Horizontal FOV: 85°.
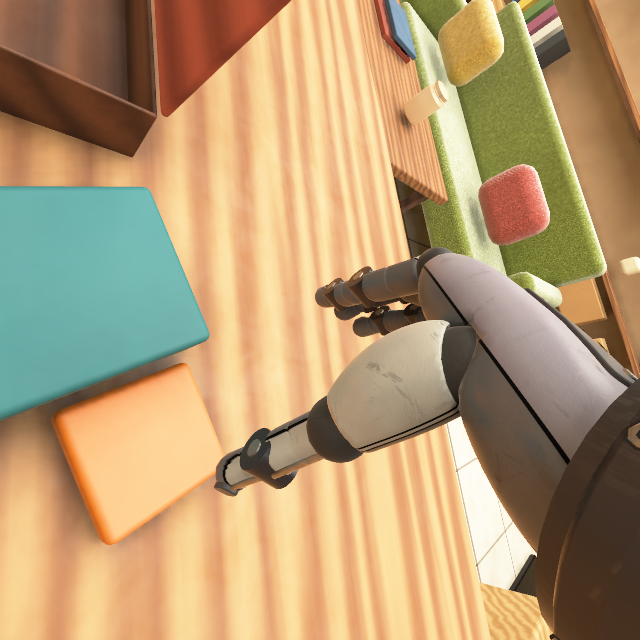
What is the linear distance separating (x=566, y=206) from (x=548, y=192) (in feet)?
0.473

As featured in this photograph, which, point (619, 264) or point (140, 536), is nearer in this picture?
point (140, 536)

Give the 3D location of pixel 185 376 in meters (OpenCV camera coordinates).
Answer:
(-0.092, 0.039, 0.236)

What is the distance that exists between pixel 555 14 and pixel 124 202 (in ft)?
15.057

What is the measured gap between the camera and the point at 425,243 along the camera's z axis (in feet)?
8.397

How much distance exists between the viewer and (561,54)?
324.3 centimetres

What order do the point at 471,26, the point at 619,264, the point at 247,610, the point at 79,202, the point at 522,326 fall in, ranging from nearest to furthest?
the point at 522,326 → the point at 79,202 → the point at 247,610 → the point at 471,26 → the point at 619,264

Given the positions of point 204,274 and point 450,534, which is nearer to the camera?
point 204,274

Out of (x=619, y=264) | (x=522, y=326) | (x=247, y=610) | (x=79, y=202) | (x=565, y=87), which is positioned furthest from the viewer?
(x=565, y=87)

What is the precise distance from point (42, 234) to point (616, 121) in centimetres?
438.6

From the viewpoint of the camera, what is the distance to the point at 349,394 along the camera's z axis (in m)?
0.086

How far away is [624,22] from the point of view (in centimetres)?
308.4

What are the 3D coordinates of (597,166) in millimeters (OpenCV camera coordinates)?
(2540, -1405, 3169)

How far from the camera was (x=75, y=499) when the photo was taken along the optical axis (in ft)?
0.634

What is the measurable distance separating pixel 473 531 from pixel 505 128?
258.2cm

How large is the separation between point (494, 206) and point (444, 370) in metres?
2.230

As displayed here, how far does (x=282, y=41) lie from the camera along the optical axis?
0.455 meters

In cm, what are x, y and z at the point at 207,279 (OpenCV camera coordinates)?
(-9.3, -3.4, 28.7)

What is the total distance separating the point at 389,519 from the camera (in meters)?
0.372

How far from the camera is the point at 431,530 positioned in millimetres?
421

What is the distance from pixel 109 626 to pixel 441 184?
1.822 m

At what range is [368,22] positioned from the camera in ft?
4.950

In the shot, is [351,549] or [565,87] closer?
[351,549]
